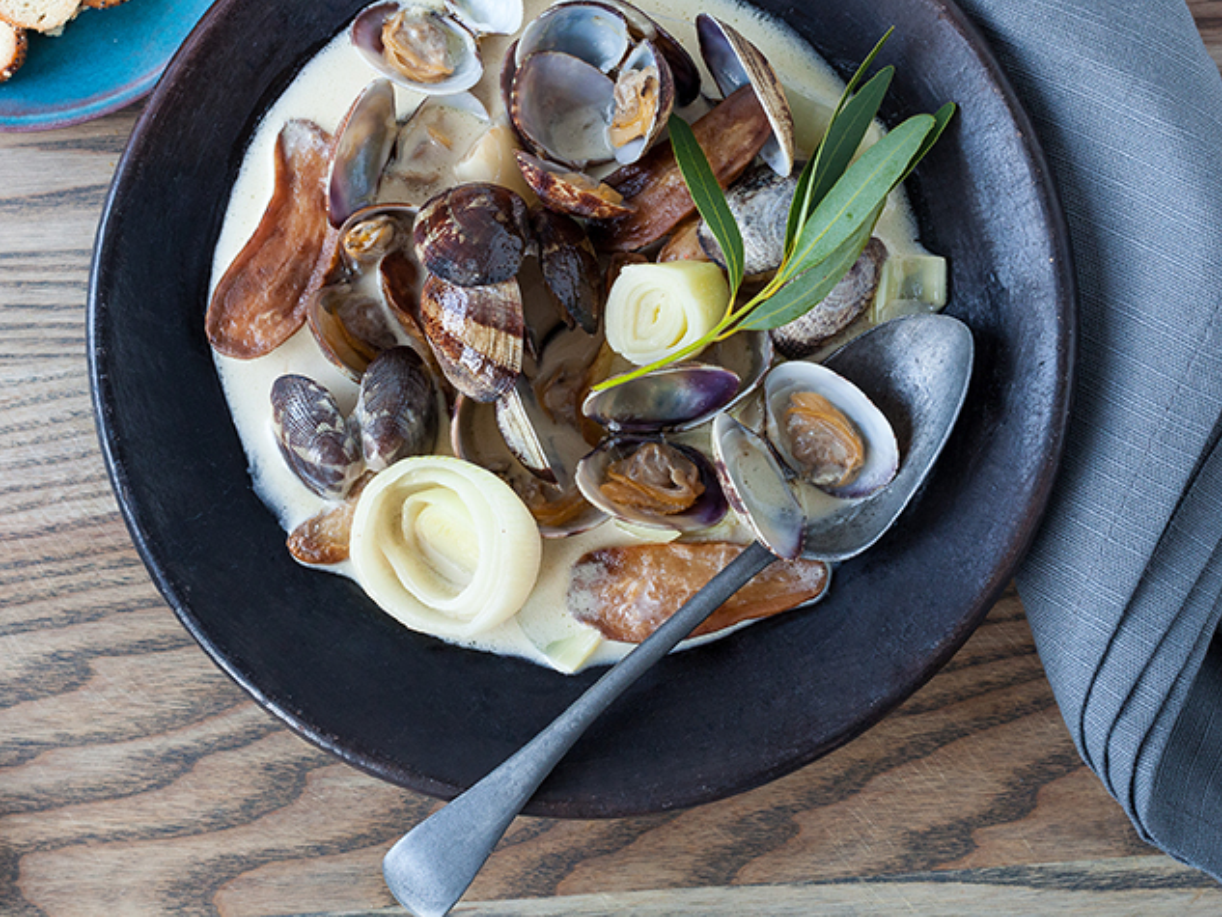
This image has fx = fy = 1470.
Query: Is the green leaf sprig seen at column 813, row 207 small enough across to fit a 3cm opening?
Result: No
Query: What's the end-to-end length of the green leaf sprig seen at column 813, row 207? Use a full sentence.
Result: The maximum extent of the green leaf sprig seen at column 813, row 207 is roughly 10.9cm.
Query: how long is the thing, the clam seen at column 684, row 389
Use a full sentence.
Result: Judging from the image, the clam seen at column 684, row 389 is about 4.9cm long.
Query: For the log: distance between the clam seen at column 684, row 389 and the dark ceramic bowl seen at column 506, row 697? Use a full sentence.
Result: The estimated distance from the dark ceramic bowl seen at column 506, row 697 to the clam seen at column 684, row 389 is 9.9cm.
